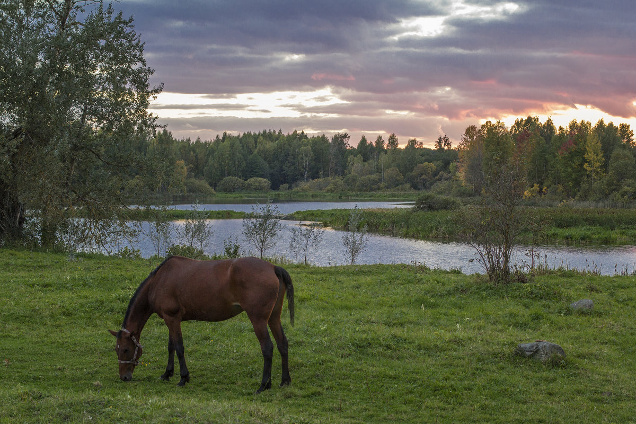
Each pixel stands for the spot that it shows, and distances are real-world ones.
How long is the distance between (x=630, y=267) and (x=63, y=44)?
28.5 meters

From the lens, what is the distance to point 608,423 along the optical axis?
5.72 meters

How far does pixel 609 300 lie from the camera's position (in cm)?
1281

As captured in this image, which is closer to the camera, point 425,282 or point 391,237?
point 425,282

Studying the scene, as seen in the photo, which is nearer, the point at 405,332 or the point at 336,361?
the point at 336,361

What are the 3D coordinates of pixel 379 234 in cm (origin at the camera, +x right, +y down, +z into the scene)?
(562, 207, 4169)

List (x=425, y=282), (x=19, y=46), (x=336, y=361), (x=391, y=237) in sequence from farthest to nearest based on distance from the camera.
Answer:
(x=391, y=237)
(x=19, y=46)
(x=425, y=282)
(x=336, y=361)

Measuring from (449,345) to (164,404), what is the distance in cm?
562

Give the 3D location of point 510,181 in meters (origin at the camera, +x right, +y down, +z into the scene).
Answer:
(6.11, -0.97, 14.39)

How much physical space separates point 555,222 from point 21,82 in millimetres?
40657

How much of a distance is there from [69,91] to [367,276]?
47.5ft

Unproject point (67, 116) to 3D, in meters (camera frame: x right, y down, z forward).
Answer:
(-10.70, -4.08, 19.36)

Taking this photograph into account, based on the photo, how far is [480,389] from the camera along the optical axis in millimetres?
6926

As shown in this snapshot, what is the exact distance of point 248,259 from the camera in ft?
23.4

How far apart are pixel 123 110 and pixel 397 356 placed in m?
18.1

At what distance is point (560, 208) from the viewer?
160 feet

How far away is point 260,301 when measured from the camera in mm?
6816

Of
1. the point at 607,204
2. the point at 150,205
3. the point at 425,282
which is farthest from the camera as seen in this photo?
the point at 607,204

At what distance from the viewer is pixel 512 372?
7.65 metres

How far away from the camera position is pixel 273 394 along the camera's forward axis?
258 inches

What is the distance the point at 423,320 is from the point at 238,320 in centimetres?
448

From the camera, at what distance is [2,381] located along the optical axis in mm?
6609

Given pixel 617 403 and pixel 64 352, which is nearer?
pixel 617 403
